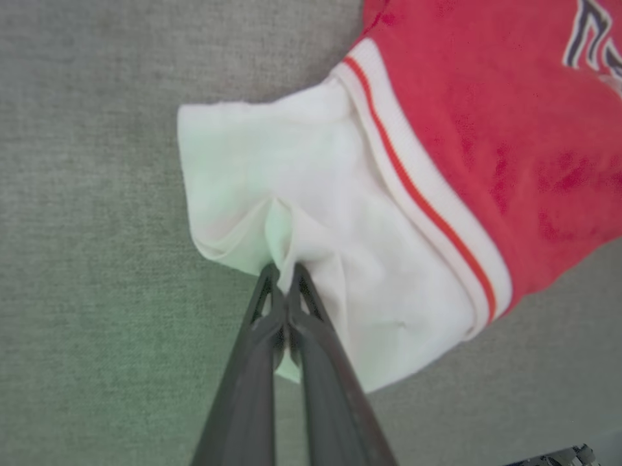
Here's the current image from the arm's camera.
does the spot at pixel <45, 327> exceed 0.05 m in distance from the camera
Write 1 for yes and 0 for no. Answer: 1
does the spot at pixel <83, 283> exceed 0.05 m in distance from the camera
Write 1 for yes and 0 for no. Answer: 1
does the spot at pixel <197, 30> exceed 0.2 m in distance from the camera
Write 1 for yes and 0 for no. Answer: 0
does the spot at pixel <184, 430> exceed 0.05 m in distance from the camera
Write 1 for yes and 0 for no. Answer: 1
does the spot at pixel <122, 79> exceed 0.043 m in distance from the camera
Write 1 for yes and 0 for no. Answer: 1
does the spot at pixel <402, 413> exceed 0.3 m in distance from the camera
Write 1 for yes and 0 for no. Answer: 0
